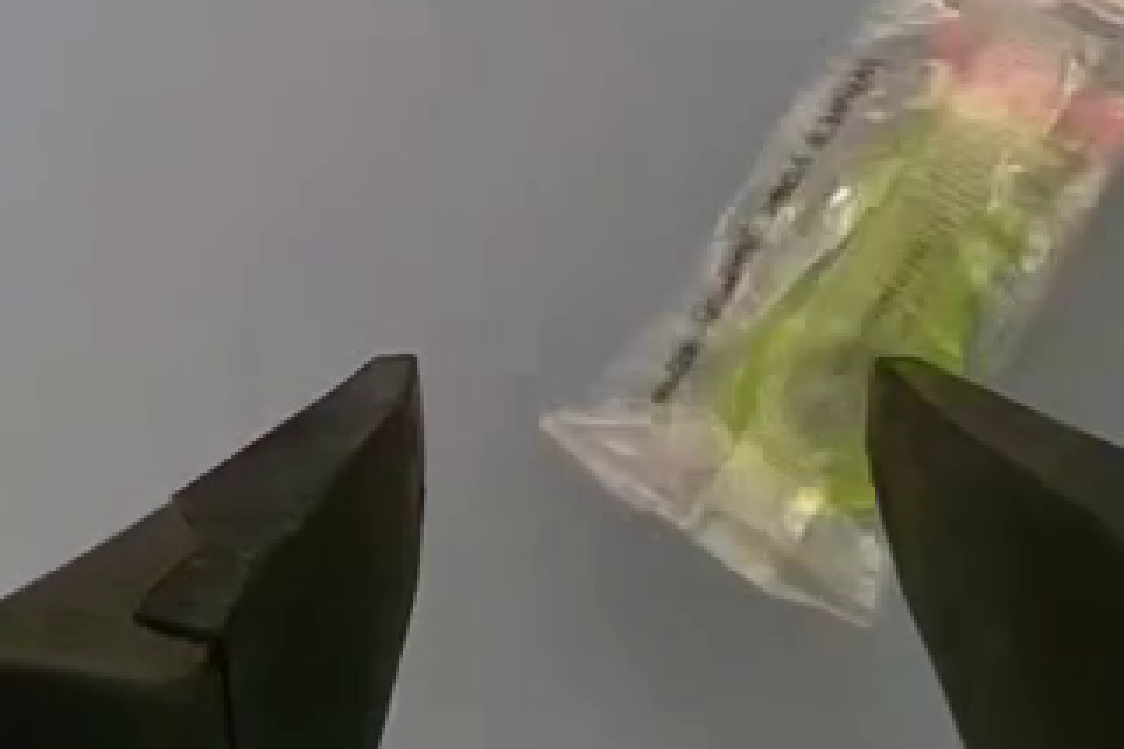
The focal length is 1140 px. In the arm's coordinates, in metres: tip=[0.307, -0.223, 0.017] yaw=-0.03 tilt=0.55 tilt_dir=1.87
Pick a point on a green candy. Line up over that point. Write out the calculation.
Green candy: pixel (873, 264)
Where the gripper would land: (672, 430)
Offset right in the image ≈ 0.022 m
Offset up in the image ≈ 0.019 m
Image right, in the arm's axes = (cos(yaw), sin(yaw)) = (cos(-0.03), sin(-0.03)) = (1.000, -0.030)
Image up, in the arm's axes = (-sin(yaw), cos(yaw)) = (0.030, 1.000)
Move = offset right * image right + offset up * image up = 0.022 * (1.000, -0.030) + 0.019 * (0.030, 1.000) = (0.023, 0.018) m
Target = tip + move = (0.307, -0.223) + (0.023, 0.018) = (0.330, -0.205) m
Length of the move = sqrt(0.023^2 + 0.018^2) = 0.029 m
Lined up before the move (within 0.02 m)? 0.029 >= 0.02, so no
